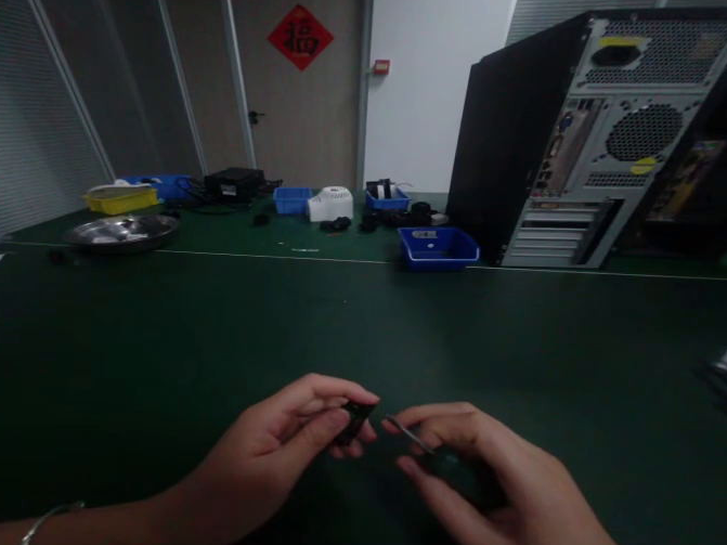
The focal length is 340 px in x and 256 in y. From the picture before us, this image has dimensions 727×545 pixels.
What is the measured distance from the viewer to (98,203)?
83.4cm

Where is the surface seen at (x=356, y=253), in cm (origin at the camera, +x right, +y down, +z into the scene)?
(-1.4, -4.7, 63.7)

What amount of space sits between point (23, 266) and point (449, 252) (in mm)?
771

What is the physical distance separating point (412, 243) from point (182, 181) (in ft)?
2.649

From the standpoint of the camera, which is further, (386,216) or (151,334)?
(386,216)

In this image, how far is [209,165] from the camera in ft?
10.888

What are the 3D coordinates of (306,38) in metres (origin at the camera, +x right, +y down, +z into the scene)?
(-0.439, -2.399, 2.527)

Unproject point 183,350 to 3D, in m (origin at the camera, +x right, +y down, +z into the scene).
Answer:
(-0.300, 0.173, 0.544)

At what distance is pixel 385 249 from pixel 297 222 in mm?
270

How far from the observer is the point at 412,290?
58.1cm

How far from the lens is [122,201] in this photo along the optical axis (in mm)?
856

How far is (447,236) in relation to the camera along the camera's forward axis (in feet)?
2.072

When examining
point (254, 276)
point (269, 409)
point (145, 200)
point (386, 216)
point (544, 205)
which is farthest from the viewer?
point (145, 200)

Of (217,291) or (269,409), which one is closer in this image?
(269,409)

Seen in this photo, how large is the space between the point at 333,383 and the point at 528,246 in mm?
489

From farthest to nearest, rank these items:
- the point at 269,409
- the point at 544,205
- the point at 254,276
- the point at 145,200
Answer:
1. the point at 145,200
2. the point at 254,276
3. the point at 544,205
4. the point at 269,409

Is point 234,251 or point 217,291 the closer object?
point 217,291

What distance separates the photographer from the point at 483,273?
597mm

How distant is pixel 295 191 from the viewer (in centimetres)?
93.0

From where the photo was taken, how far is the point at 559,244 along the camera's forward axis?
1.907ft

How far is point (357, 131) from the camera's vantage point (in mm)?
2857

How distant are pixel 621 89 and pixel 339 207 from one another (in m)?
0.532

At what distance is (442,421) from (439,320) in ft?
1.263
